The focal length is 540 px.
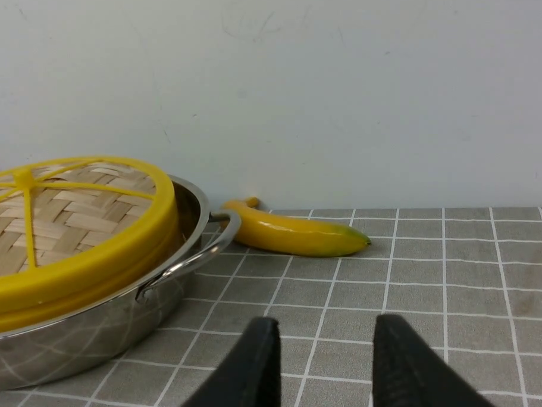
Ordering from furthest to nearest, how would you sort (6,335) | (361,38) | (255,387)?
(361,38), (6,335), (255,387)

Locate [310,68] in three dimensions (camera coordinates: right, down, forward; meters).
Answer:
(0.040, -0.136, 0.547)

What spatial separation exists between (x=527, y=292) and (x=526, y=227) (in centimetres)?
10.8

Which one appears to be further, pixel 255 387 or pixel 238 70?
pixel 238 70

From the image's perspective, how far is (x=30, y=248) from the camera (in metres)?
0.393

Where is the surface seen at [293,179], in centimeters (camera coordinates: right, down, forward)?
(2.5, -2.7, 60.8)

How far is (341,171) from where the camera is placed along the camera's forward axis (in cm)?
59.2

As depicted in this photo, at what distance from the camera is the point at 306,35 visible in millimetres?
533

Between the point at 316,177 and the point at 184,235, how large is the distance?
7.14 inches

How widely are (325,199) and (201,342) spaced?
246 millimetres

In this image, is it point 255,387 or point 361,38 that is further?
point 361,38

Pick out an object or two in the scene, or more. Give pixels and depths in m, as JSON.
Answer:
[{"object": "lid", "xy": [33, 229], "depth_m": 0.410}, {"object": "pot", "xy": [63, 343], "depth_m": 0.366}]

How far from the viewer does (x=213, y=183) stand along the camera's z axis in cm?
63.0

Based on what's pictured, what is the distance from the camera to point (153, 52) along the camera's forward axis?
0.572 meters

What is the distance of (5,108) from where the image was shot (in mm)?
631

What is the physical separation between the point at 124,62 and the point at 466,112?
0.357 meters

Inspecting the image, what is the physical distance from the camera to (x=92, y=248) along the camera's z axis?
0.395 m

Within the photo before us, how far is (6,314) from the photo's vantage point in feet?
1.212
